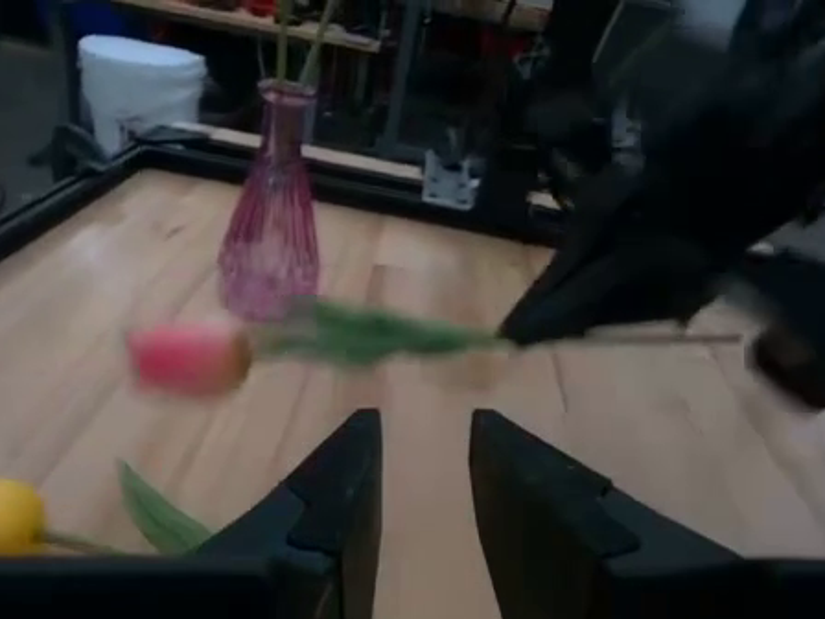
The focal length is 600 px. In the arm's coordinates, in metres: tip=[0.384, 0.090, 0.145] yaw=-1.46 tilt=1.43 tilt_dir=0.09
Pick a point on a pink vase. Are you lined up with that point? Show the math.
Pink vase: pixel (271, 238)
Spot straight below the gripper: below the image
Offset right in the image ~ -0.071 m
Offset up in the image ~ 0.277 m
Image right, in the arm's axes = (cos(yaw), sin(yaw)) = (cos(-1.46), sin(-1.46)) = (0.111, -0.994)
Image up, in the arm's axes = (-sin(yaw), cos(yaw)) = (0.994, 0.111)
Move = offset right * image right + offset up * image up = -0.071 * (0.111, -0.994) + 0.277 * (0.994, 0.111) = (0.267, 0.101) m
New position = tip + move = (0.384, 0.090) + (0.267, 0.101) = (0.651, 0.191) m
Distance to move = sqrt(0.267**2 + 0.101**2) = 0.285 m
Lined up (within 0.02 m)? 0.285 >= 0.02, so no
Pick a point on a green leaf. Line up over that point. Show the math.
Green leaf: pixel (174, 531)
Spot straight below the gripper: below the image
Offset right in the image ~ -0.077 m
Offset up in the image ~ 0.094 m
Image right, in the arm's axes = (cos(yaw), sin(yaw)) = (cos(-1.46), sin(-1.46)) = (0.111, -0.994)
Image up, in the arm's axes = (-sin(yaw), cos(yaw)) = (0.994, 0.111)
Move = offset right * image right + offset up * image up = -0.077 * (0.111, -0.994) + 0.094 * (0.994, 0.111) = (0.085, 0.087) m
New position = tip + move = (0.384, 0.090) + (0.085, 0.087) = (0.469, 0.177) m
Distance to move = sqrt(0.085**2 + 0.087**2) = 0.122 m
Lined up before the move (within 0.02 m)? 0.122 >= 0.02, so no
